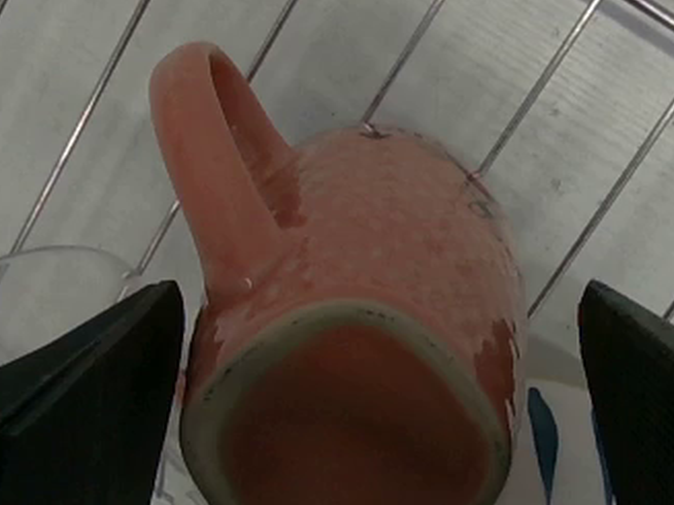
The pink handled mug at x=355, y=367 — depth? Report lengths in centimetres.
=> 11.4 cm.
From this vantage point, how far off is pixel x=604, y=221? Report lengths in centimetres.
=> 22.0 cm.
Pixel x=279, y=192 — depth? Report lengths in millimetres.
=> 140 mm.
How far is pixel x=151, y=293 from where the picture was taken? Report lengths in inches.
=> 5.2 in.
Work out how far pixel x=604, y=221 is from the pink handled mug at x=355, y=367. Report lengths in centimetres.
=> 13.0 cm.
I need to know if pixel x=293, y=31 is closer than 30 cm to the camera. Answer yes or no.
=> Yes.
